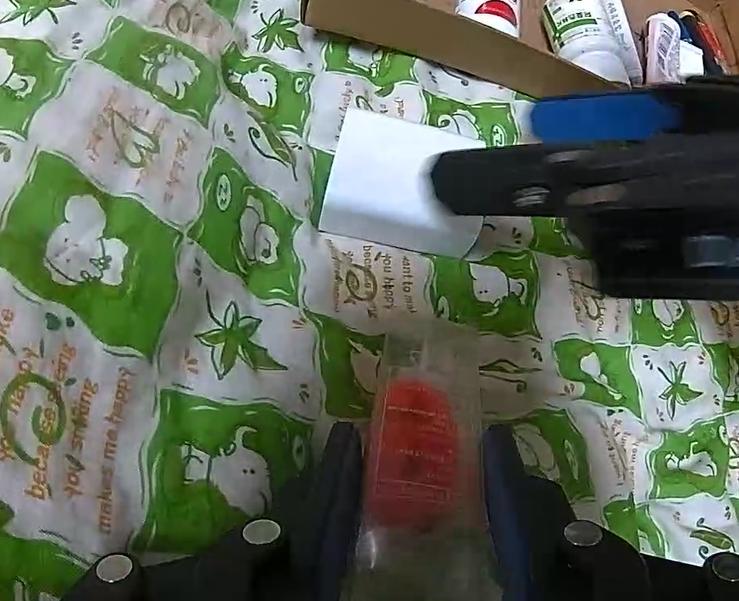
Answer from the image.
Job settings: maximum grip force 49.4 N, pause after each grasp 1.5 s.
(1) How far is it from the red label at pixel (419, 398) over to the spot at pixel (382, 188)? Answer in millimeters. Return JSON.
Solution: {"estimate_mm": 82}
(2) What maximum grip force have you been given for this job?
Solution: 49.4 N
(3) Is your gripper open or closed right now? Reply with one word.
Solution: Open
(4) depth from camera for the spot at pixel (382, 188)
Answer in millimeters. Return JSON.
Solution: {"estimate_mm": 166}
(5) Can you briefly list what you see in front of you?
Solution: Patterned cloth, white block, clear and red package, cardboard box with bottles, black robotic parts
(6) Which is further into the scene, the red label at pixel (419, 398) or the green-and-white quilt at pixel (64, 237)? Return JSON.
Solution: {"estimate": "red label"}
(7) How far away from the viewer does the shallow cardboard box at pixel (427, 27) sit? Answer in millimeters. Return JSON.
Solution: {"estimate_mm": 179}
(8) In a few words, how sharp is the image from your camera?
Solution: Slightly soft, with some blur
